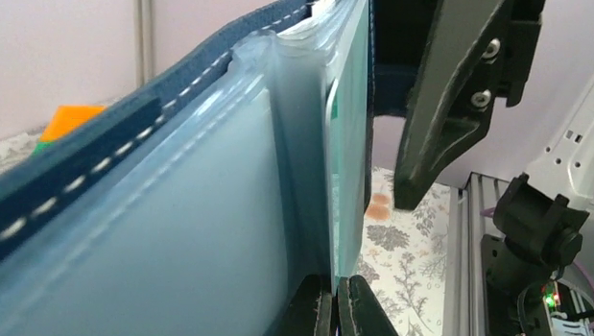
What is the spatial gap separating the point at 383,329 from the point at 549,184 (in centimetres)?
43.6

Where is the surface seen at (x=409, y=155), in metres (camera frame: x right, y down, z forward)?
(0.030, -0.004, 0.110)

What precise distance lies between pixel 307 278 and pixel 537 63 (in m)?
0.732

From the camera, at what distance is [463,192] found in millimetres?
740

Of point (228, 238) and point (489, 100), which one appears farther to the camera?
point (489, 100)

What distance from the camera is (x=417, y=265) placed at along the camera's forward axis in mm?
542

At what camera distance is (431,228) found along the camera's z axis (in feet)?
2.026

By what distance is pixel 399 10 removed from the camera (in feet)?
0.501

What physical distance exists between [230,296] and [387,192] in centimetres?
64.2

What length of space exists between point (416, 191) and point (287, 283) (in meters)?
0.047

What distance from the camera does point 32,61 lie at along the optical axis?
2.272ft

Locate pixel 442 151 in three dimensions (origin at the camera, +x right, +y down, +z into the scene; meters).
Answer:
(0.050, -0.006, 0.139)

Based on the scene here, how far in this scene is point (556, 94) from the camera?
674mm

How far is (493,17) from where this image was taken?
0.121 meters

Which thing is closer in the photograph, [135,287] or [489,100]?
[135,287]

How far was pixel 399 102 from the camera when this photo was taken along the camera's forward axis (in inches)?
7.01

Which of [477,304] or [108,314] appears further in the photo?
[477,304]
